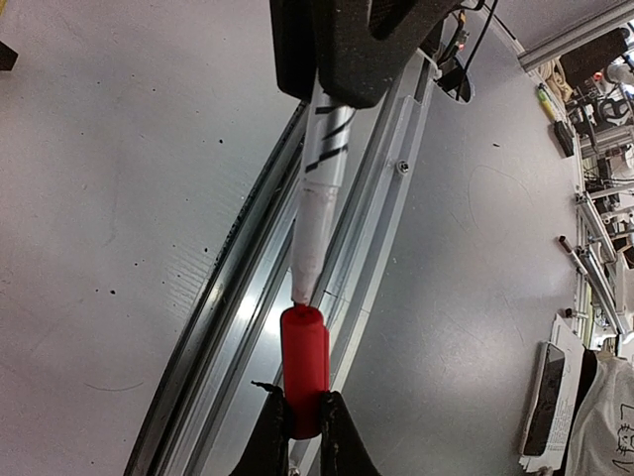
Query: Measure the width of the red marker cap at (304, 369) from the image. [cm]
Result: Maybe 1.2 centimetres.
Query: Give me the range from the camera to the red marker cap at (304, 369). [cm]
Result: The depth is 8.2 centimetres.
